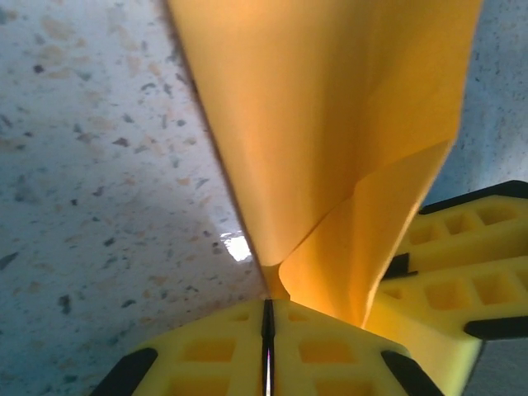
> Let me know the depth of the orange-yellow paper sheet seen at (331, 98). Answer in a sentence.
I'd estimate 3.7 in.
> Operator question: how far should I jog the arm left/right and up/down to center on the orange-yellow paper sheet? Answer in a sentence.
Move the gripper 0.7 in to the right and 2.2 in up.
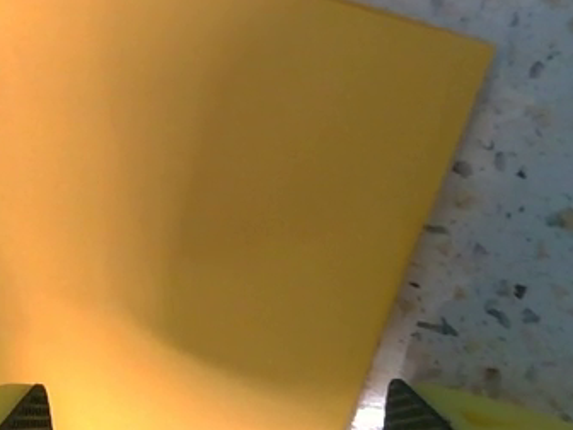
> Let me know the depth of the paper seen at (190, 156). Answer in a sentence.
I'd estimate 4.2 in.
> Operator question: how far should I jog the arm left/right and up/down to center on the paper seen at (190, 156)? Answer in a sentence.
Move the gripper 0.2 in to the left and 1.0 in up.
